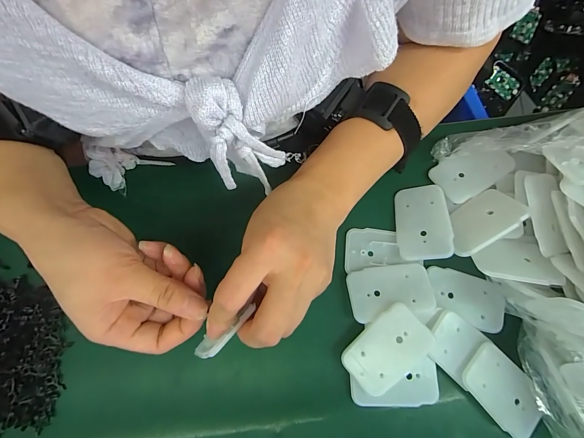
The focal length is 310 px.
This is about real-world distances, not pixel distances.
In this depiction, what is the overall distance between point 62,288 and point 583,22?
779mm

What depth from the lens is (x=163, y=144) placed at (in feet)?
0.708

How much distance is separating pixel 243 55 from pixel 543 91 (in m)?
0.585

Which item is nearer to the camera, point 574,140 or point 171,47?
point 171,47

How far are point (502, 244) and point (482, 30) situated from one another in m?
0.164

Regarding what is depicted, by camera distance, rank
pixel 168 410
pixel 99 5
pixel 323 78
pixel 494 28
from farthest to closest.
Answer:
pixel 168 410, pixel 494 28, pixel 323 78, pixel 99 5

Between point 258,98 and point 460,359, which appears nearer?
point 258,98

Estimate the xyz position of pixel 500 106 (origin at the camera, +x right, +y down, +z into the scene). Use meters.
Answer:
(0.344, -0.186, 0.505)

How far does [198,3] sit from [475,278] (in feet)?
0.907

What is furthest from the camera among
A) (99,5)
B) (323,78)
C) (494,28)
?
(494,28)

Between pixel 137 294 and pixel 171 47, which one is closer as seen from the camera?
pixel 171 47

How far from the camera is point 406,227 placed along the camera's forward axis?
0.907ft

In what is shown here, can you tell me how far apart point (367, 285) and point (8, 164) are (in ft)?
0.908

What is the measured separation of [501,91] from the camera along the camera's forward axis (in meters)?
0.503

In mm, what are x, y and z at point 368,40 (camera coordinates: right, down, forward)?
(40, -92, 158)

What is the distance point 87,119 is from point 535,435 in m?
0.371

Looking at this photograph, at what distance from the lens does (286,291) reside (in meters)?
0.171

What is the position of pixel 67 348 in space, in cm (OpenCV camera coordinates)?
(-18.9, 10.9, 25.7)

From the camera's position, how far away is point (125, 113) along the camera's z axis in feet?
0.550

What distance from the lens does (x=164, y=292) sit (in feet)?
0.644

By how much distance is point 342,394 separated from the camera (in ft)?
0.798

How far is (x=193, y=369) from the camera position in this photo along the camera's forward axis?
0.832 feet

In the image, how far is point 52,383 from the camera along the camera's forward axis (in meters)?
0.247
